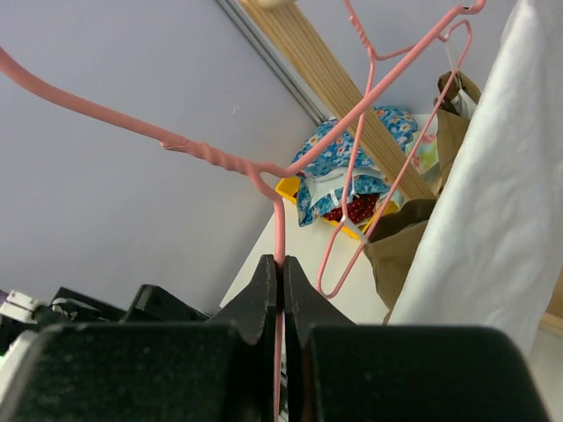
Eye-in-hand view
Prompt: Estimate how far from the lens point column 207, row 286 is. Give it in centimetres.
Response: 102.4 cm

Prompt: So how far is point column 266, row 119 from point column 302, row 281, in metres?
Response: 0.994 m

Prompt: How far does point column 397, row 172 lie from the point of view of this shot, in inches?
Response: 22.5 in

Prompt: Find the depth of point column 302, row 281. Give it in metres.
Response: 0.106 m

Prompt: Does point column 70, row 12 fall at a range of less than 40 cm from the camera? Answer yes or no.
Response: no

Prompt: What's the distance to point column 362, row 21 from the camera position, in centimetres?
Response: 74.0 cm

